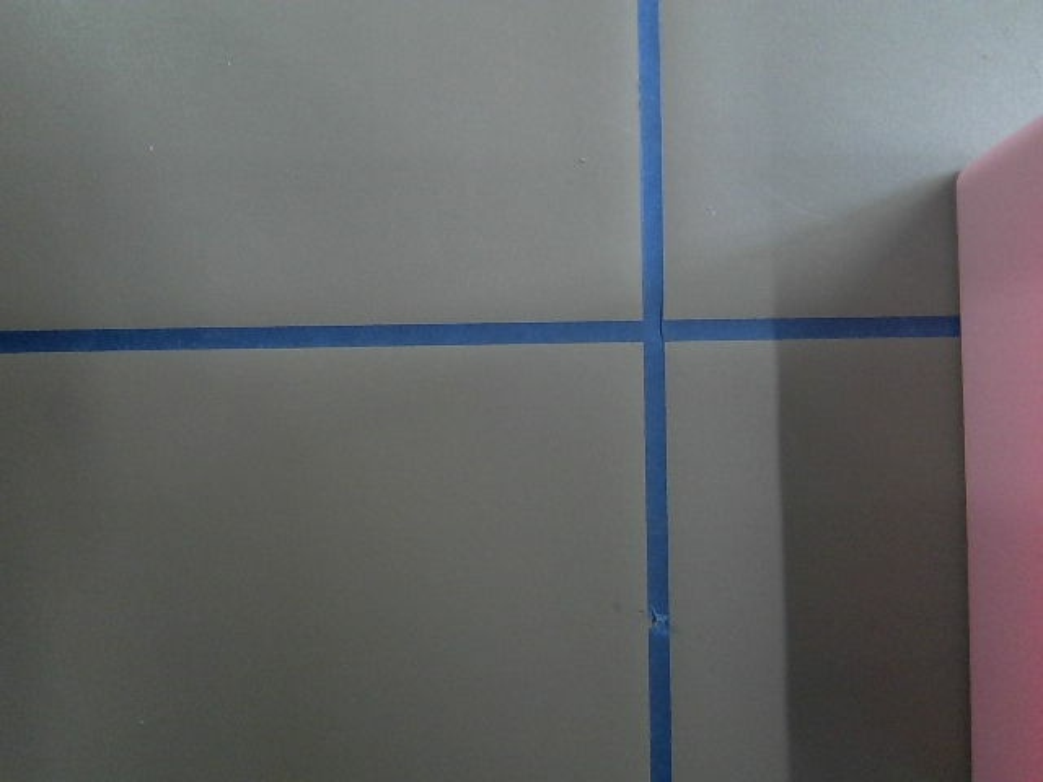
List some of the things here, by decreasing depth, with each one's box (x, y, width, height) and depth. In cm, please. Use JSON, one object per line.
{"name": "blue tape", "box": [663, 316, 297, 26], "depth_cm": 35.4}
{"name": "blue tape", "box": [639, 0, 32, 782], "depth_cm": 35.4}
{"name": "blue tape", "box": [0, 321, 642, 33], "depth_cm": 35.3}
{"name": "pink box", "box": [957, 119, 86, 663], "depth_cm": 31.6}

